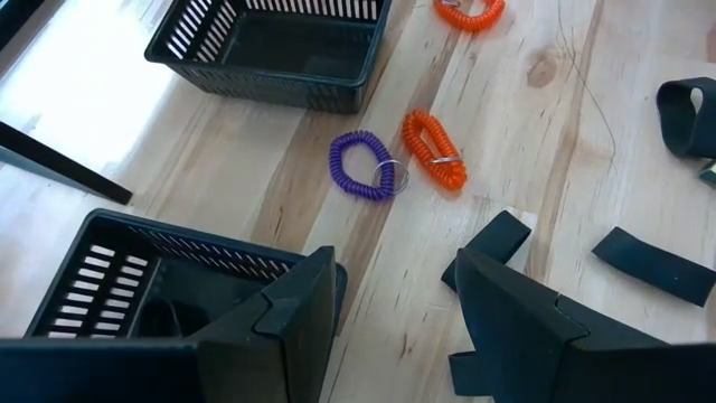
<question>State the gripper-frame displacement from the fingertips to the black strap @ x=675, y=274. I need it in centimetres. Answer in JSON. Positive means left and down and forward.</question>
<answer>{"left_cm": -15.4, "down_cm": 4.3, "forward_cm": 6.7}</answer>
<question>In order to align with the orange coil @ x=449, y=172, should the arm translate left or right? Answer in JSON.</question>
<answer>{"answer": "right"}</answer>
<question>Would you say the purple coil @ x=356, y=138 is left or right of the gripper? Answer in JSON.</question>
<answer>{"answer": "left"}</answer>
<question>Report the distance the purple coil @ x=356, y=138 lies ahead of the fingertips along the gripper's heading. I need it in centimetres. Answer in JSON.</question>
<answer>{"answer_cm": 15.8}</answer>
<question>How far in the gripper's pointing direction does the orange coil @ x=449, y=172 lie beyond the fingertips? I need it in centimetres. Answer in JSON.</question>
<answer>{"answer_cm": 12.6}</answer>
